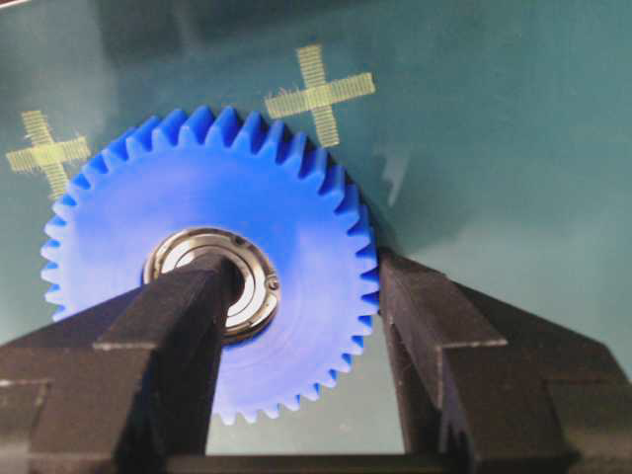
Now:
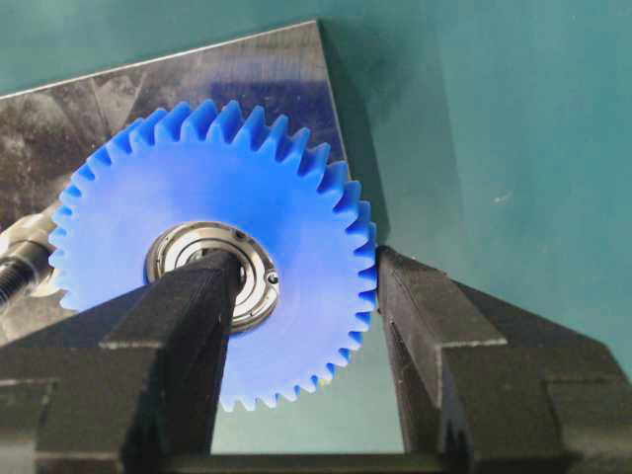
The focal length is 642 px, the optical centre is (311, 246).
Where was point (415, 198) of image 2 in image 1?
out of view
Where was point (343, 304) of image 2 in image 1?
moved
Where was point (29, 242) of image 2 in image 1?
out of view
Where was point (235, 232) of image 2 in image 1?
moved
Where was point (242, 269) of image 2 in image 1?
moved
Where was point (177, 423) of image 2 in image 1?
on the gripper
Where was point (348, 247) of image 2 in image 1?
moved
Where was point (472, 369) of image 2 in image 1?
on the gripper
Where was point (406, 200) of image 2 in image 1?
out of view
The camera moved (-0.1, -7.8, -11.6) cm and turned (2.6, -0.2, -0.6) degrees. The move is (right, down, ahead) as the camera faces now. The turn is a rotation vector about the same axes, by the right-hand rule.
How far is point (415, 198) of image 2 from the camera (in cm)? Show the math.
Same point in image 1: out of view, so can't triangulate
Estimated depth ≈ 24.4 cm
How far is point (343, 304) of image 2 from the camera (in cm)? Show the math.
Same point in image 1: it moved, so can't triangulate
Estimated depth ≈ 15.7 cm
